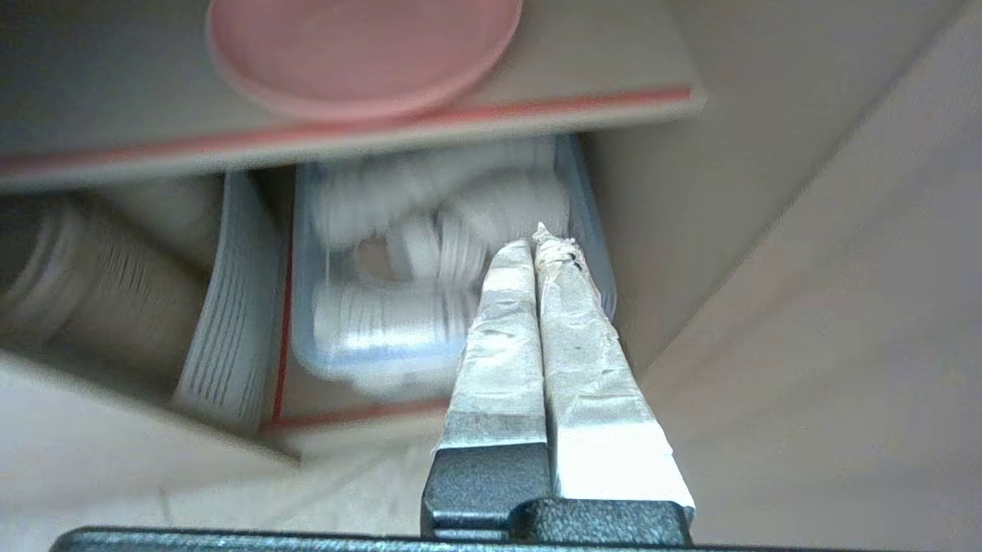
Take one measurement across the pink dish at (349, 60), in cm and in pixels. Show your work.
Physical size: about 17.0 cm
Opposite edges: (214, 60), (496, 60)
Size in pixels = 496 - 214 = 282 px
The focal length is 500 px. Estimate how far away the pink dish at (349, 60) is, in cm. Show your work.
Depth = focal length * physical size / size in pixels = 500 * 17.0 / 282 = 30.1 cm
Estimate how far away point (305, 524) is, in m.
0.653
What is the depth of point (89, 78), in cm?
32.5
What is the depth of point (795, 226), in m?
0.233
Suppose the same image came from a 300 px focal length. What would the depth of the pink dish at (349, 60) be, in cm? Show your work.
Depth = focal length * physical size / size in pixels = 300 * 17.0 / 282 = 18.1 cm
